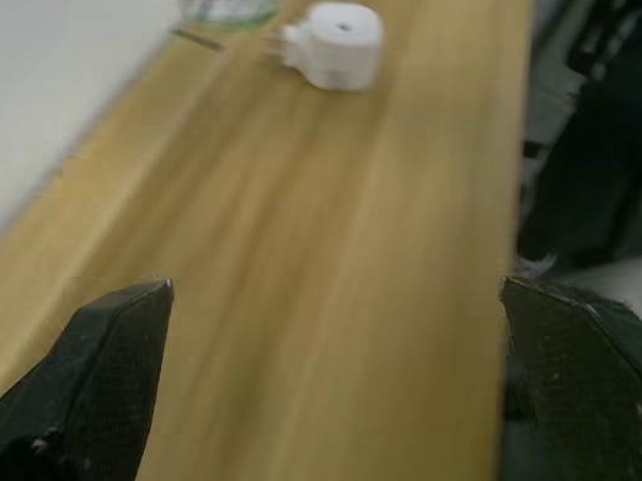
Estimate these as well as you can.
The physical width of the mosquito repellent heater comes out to 7.7 cm.
